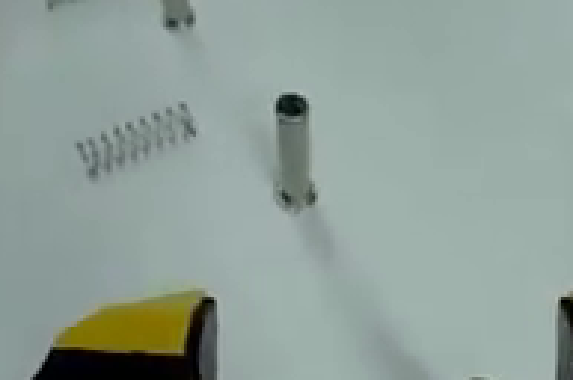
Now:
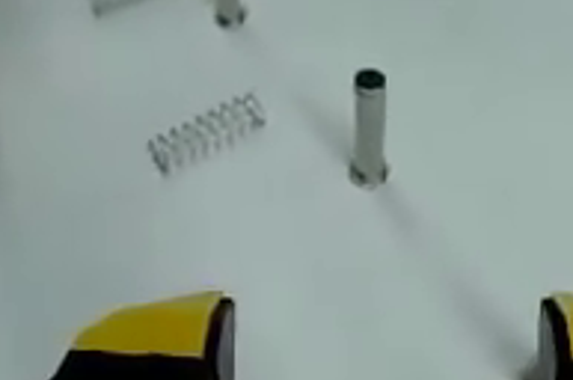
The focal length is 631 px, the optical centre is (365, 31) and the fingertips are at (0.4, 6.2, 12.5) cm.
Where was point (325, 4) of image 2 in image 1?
[275, 9]
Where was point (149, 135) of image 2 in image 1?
[81, 137]
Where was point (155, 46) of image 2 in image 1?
[101, 43]
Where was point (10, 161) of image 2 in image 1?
out of view
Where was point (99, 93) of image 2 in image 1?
[41, 89]
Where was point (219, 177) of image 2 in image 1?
[146, 186]
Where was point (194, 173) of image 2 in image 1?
[122, 180]
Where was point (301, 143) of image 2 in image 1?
[231, 159]
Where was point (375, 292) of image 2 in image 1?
[289, 319]
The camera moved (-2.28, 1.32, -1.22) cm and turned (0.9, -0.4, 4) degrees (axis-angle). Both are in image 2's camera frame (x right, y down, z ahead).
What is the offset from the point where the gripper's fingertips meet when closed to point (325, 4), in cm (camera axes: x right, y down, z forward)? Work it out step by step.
Same point in image 1: (275, 9)
Lens distortion: small
With the camera's turn undone = (275, 9) rotated by (-0.9, 0.4, -4) degrees = (279, 25)
Disparity in x = 279 - 325 = -46 px
Pixels from centre = 279 - 365 = -86 px
Depth = (focal length * move right - pixels from centre * move ahead) / disparity = (631 * (-2.28) - (-86) * (-1.22)) / (-46) = (-1438.68 - 104.92) / (-46) = -1543.6 / (-46) = 33.6 cm
Right of the camera = (x - centre x) * depth / focal length = (325 - 365) * 33.6 / 631 = -2.1 cm
Down from the camera = (y - centre y) * depth / focal length = (4 - 31) * 33.6 / 631 = -1.4 cm
Offset = (right, down, depth) - fingertips = (-2.1, -1.4, 33.6) - (0.4, 6.2, 12.5) = (-2.5, -7.6, 21.1) cm
Between the fingers? no
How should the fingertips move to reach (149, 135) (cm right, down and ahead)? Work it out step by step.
Same point in image 1: (81, 137)
Lens distortion: too large to triangulate
Estimated depth ~ 27.2 cm
Right of the camera ~ -9.8 cm
Down from the camera ~ 4.7 cm
Offset = (right, down, depth) - fingertips = (-9.8, 4.7, 27.2) - (0.4, 6.2, 12.5) = (-10.2, -1.5, 14.7) cm
Between the fingers? no
